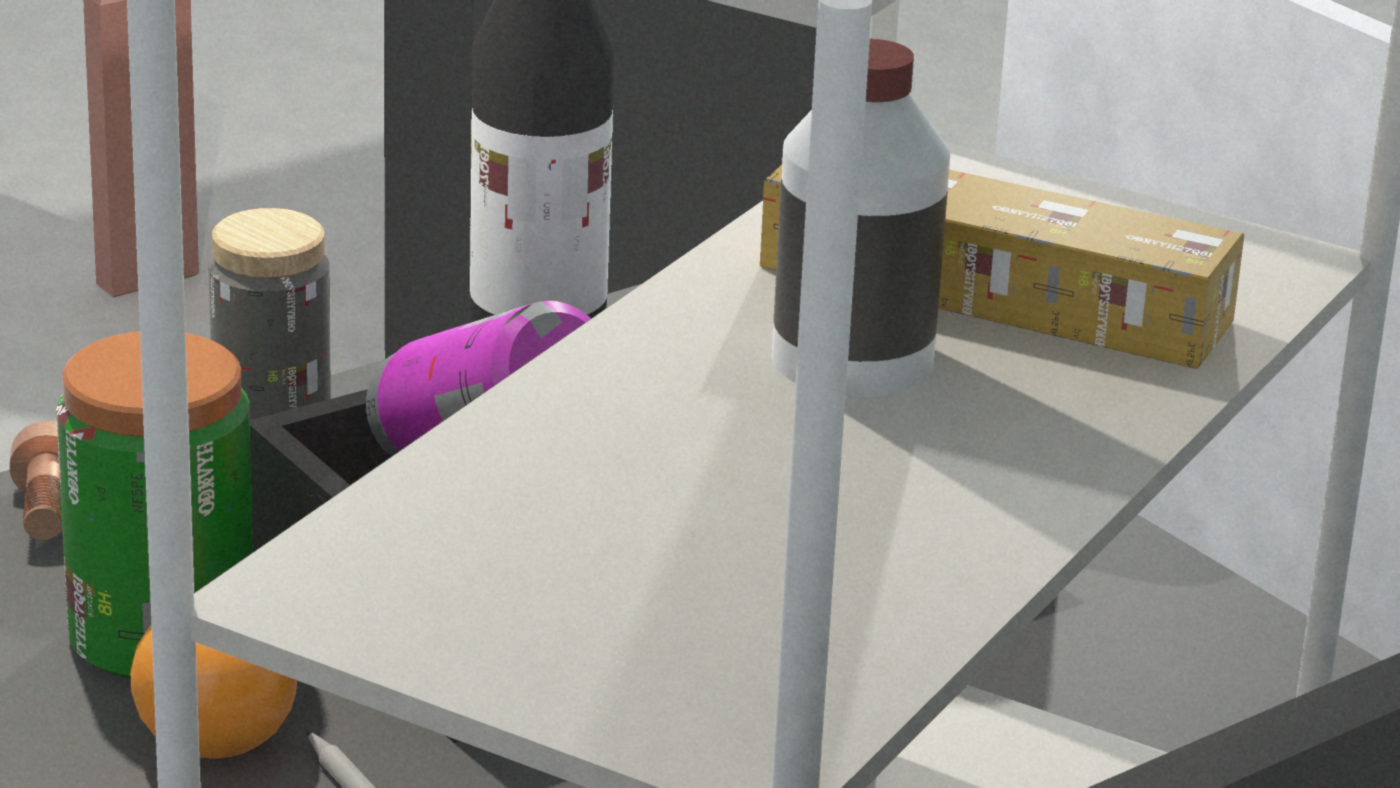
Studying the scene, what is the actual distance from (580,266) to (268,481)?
10.31 inches

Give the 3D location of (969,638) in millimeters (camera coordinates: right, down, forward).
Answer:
(90, 82, 1151)

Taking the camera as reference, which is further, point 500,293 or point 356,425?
point 500,293

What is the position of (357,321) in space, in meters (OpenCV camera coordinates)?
(-0.376, -0.080, 3.793)

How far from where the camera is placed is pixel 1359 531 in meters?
2.006

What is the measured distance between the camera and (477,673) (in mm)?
1120

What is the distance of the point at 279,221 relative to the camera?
1.802m

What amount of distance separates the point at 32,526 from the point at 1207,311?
65.9cm

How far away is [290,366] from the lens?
5.896ft

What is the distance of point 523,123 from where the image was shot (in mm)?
1830

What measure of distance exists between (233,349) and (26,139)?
8.145ft

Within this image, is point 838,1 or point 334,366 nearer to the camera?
point 838,1

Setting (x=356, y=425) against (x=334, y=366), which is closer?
(x=356, y=425)

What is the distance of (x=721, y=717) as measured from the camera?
1103 mm

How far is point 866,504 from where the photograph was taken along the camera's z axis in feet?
4.032

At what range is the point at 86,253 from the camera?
391.8 centimetres

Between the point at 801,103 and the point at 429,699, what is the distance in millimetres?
2456
